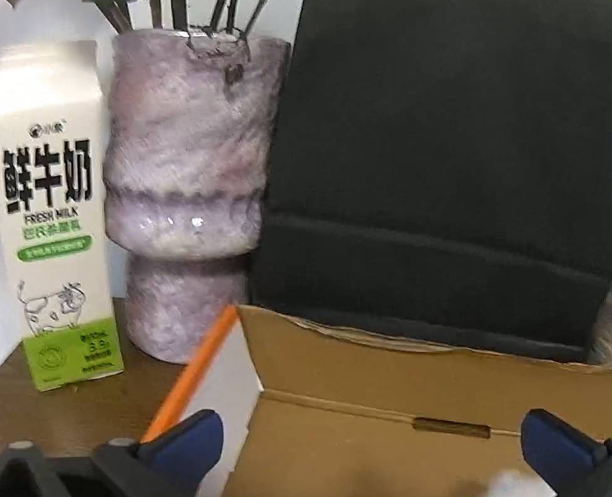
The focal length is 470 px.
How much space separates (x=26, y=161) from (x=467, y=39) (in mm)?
273

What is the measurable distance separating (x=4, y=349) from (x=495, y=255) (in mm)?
568

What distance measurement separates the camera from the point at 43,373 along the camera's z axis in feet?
0.95

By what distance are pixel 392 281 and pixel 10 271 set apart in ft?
0.83

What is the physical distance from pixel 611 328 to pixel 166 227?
1.114 ft

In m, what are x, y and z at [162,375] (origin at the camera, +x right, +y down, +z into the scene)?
(-0.110, 0.093, 0.332)

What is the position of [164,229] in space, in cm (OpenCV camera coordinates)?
(-9.0, -1.3, 28.9)

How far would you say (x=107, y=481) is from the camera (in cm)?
7.9

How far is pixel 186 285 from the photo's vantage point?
323 mm

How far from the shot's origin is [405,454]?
280 millimetres

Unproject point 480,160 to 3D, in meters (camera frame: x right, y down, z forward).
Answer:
(0.109, -0.058, 0.279)

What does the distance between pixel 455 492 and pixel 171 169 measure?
0.870ft

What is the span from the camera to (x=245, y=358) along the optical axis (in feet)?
0.98

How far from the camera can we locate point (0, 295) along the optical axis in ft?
1.54

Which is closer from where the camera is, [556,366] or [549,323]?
[556,366]

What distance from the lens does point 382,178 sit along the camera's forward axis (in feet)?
0.96

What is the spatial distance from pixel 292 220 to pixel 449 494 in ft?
0.66

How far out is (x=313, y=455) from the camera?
27.4cm

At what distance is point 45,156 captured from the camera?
24.6cm

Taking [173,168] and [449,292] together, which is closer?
[173,168]

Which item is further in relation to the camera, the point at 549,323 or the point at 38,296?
the point at 549,323
